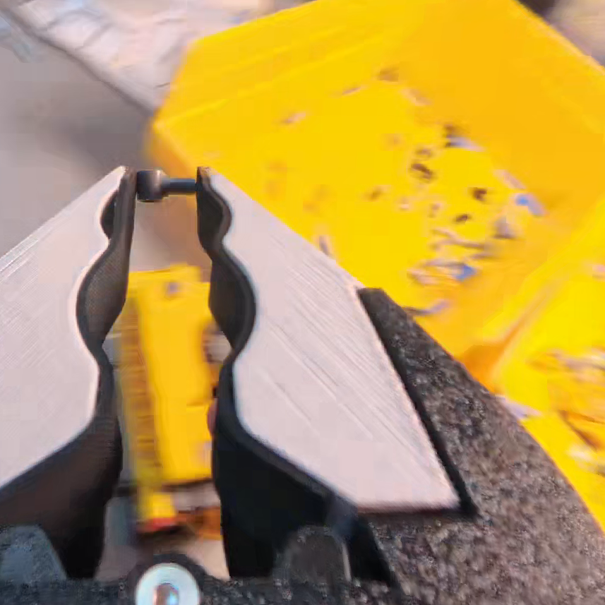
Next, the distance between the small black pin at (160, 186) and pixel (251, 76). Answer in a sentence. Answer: It's about 245 mm.
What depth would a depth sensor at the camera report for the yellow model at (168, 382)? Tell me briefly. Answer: 196 mm, roughly.
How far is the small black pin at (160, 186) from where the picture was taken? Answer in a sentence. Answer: Its depth is about 142 mm.
